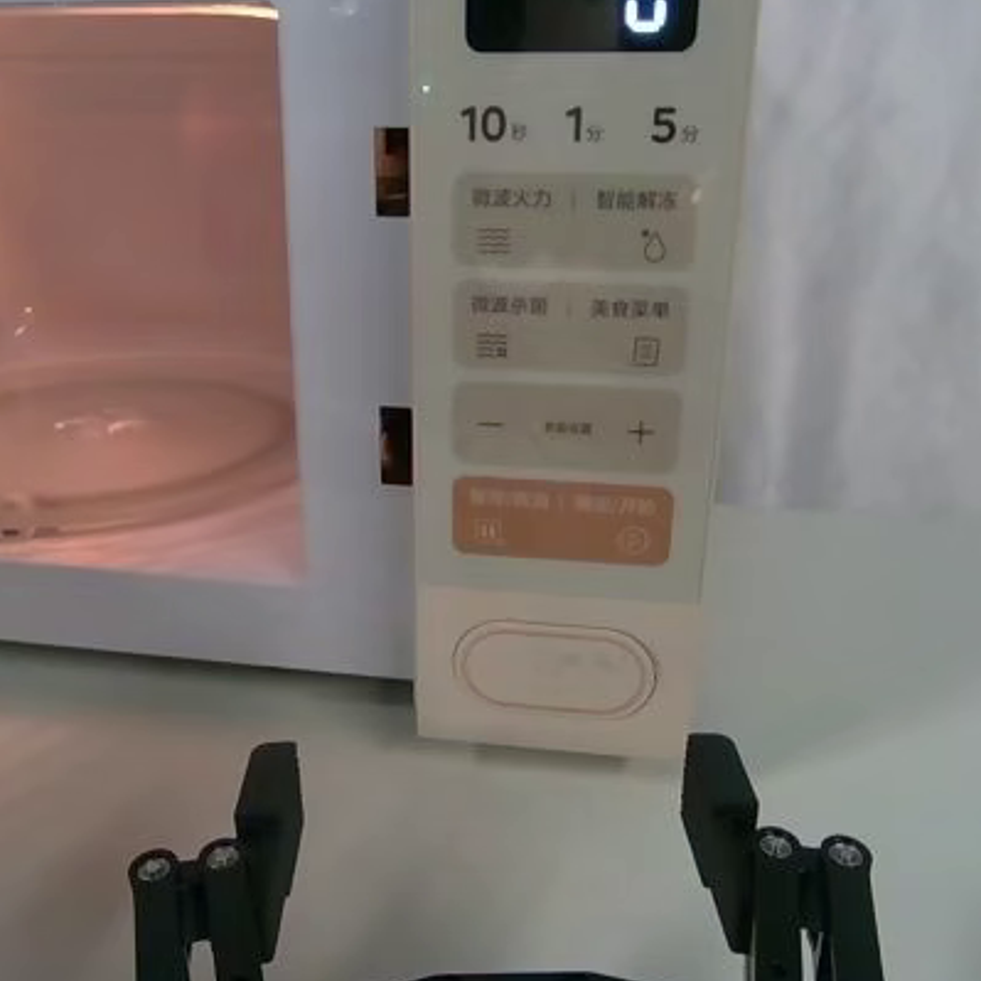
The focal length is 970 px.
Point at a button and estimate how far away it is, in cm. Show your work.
Location: (510, 662)
Opposite edges: (454, 660), (655, 677)
Size in pixels = sqrt((655 - 454)^2 + (677 - 660)^2) = 202 px
Physical size: about 5.7 cm
Depth = focal length * physical size / size in pixels = 970 * 5.7 / 202 = 27.4 cm
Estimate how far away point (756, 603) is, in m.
0.403
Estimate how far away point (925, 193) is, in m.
0.509
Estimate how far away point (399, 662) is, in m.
0.299
